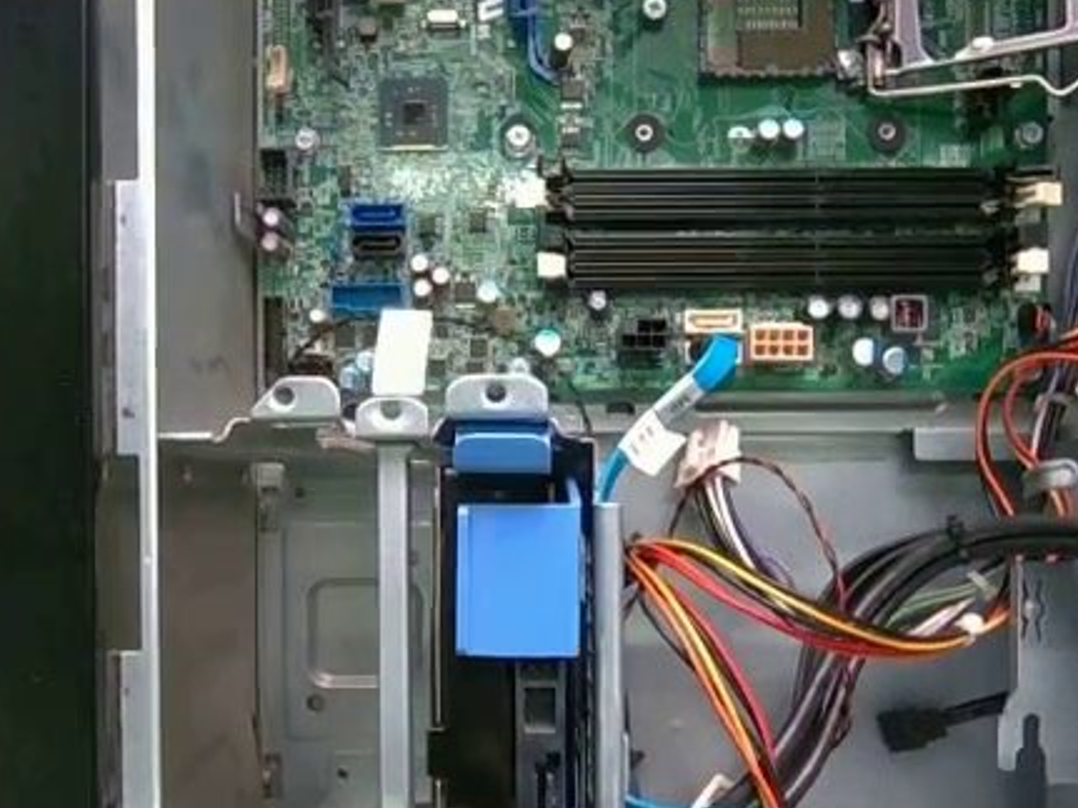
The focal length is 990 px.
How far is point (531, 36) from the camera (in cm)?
29.6
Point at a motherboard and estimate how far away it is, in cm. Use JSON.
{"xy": [576, 123], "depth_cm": 30.3}
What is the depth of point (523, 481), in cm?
16.9
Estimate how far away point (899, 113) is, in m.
0.301
